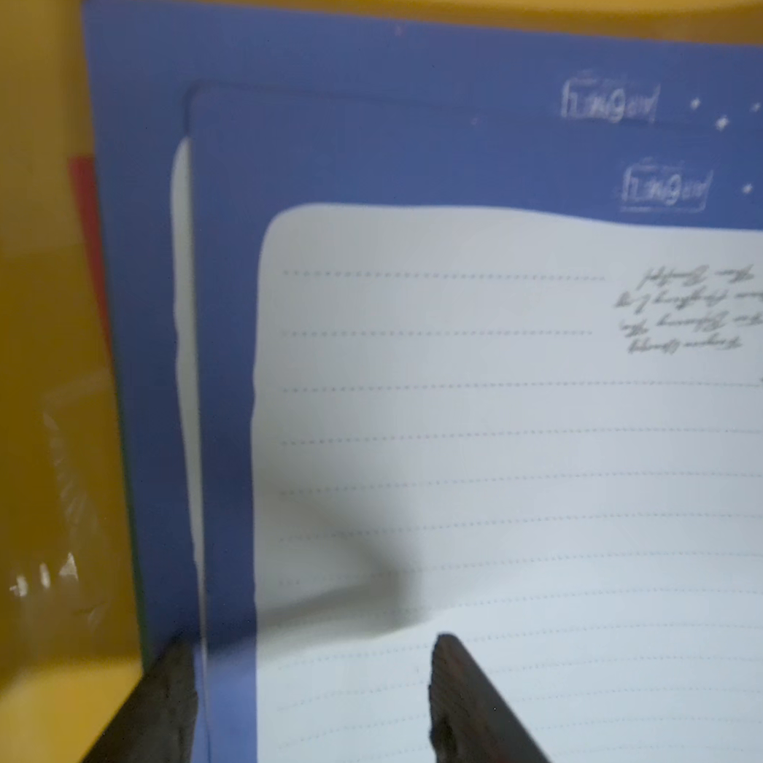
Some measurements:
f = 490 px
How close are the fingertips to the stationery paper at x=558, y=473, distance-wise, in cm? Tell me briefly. My estimate: 5.8cm.
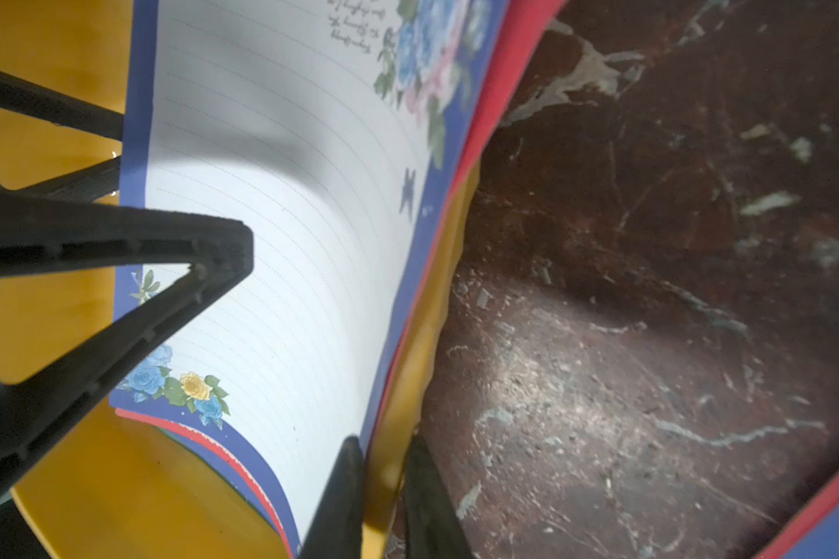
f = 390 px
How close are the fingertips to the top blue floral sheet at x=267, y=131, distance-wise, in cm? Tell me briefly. My estimate: 10.7cm.
